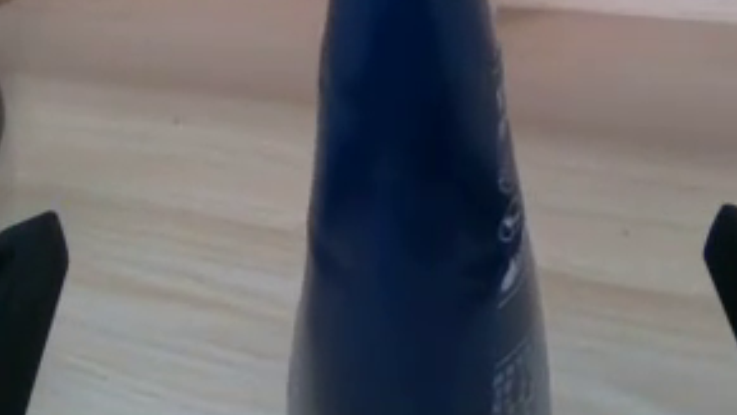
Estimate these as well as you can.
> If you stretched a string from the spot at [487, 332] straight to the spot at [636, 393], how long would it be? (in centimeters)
~16.8 cm
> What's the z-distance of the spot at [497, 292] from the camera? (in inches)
~3.5 in
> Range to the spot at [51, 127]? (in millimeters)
~399 mm
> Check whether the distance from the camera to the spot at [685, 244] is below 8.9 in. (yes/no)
No
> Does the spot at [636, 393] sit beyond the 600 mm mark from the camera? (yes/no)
No
